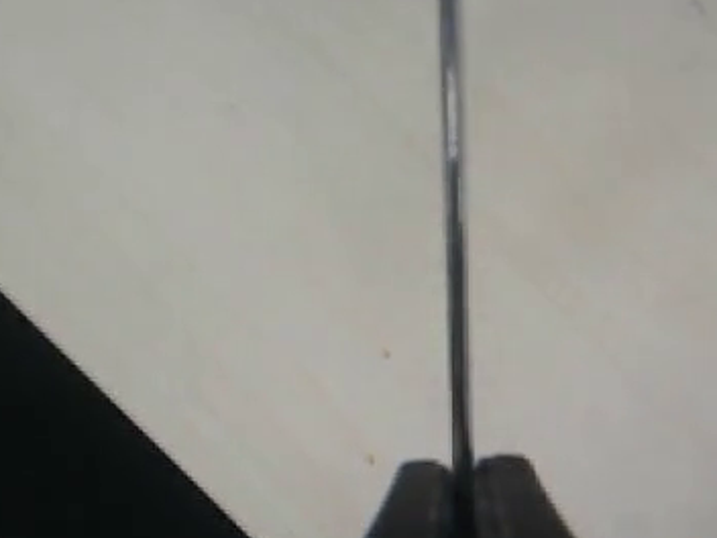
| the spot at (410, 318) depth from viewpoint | 7.8 in. |
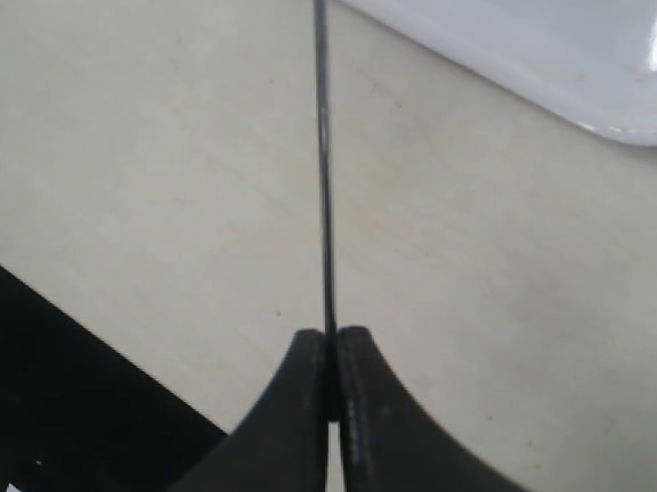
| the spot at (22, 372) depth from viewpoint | 11.3 in. |
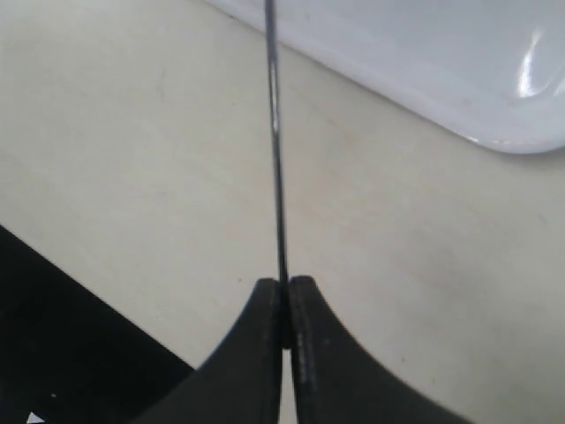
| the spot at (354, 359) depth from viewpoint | 3.0 in. |
